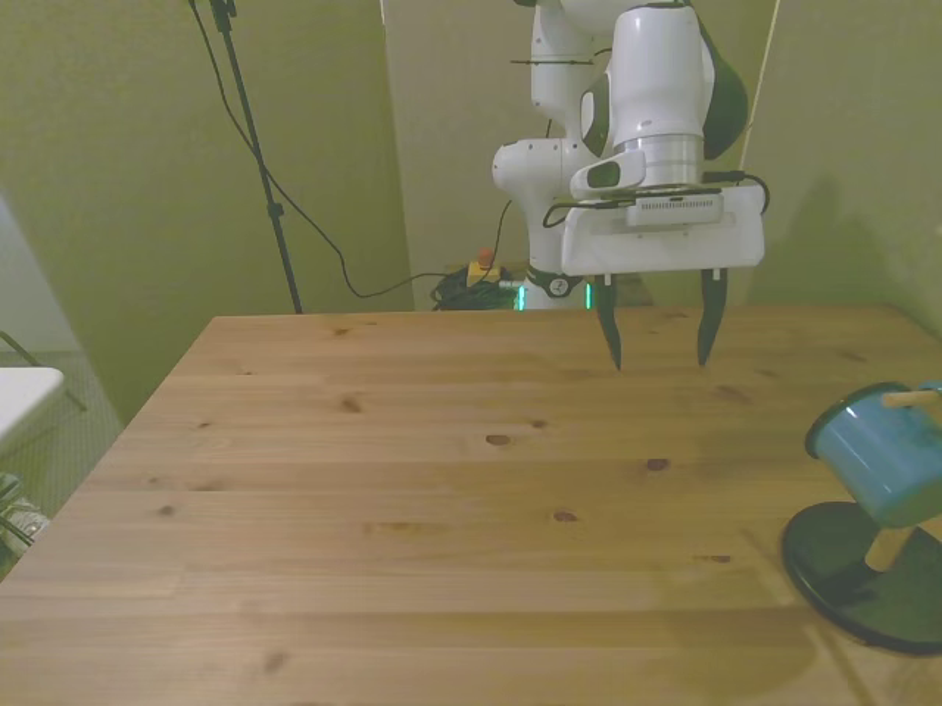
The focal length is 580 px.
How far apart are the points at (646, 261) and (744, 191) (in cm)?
11.3
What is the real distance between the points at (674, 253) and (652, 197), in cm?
6.0
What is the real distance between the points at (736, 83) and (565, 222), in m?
0.25
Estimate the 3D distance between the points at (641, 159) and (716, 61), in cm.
21.8
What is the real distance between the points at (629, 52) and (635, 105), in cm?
4.9
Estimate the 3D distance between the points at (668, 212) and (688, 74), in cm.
12.5
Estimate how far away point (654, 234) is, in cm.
58.3
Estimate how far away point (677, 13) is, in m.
0.54
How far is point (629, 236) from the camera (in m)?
0.58
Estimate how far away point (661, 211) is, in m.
0.58
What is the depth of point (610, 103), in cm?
60.2
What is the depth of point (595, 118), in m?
0.62
